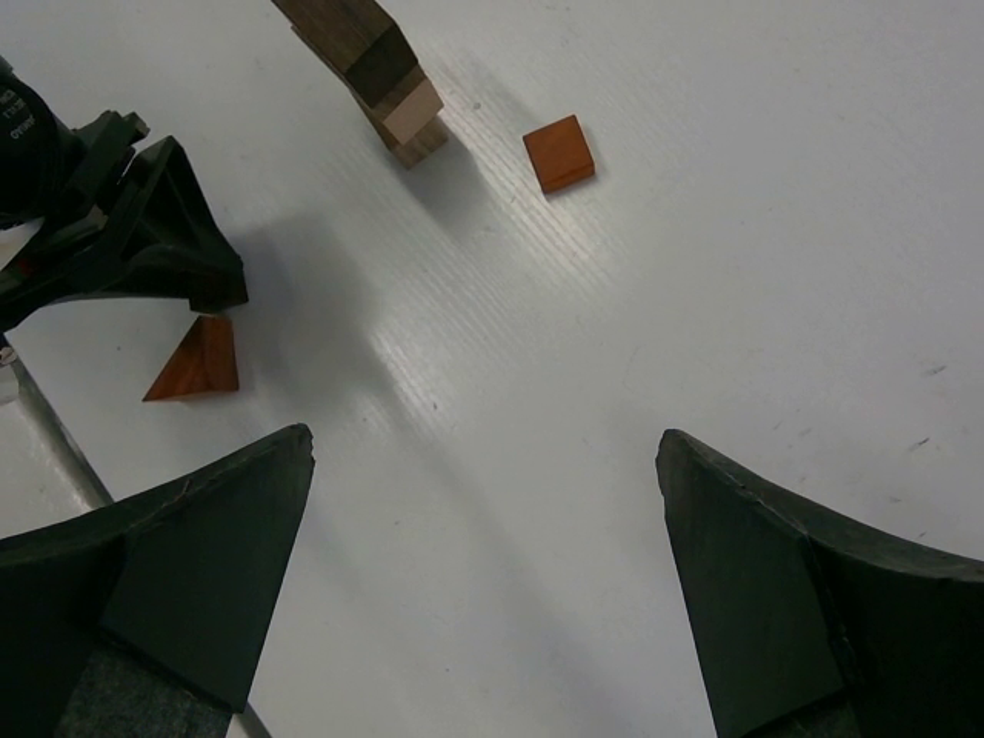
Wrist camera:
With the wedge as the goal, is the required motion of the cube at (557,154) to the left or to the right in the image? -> Left.
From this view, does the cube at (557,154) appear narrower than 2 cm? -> No.
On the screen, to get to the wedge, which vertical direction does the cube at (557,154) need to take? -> Down.
